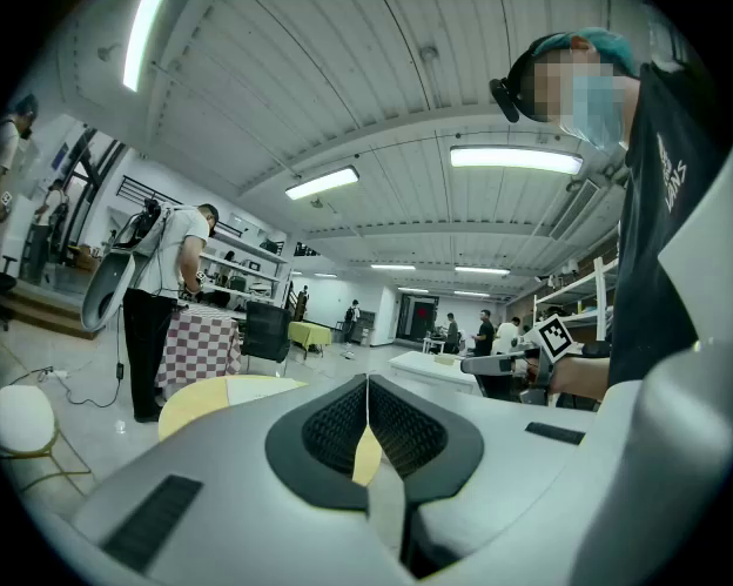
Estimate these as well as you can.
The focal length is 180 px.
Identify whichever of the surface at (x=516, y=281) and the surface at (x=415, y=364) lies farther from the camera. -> The surface at (x=516, y=281) is further away.
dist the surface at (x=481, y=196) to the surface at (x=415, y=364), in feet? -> That's roughly 8.1 feet.
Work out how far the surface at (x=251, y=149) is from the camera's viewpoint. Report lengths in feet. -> Depth: 6.1 feet.
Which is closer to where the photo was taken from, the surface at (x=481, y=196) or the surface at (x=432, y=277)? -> The surface at (x=481, y=196) is in front.
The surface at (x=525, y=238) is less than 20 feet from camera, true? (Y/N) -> Y
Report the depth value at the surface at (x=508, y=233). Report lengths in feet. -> 8.0 feet, roughly.
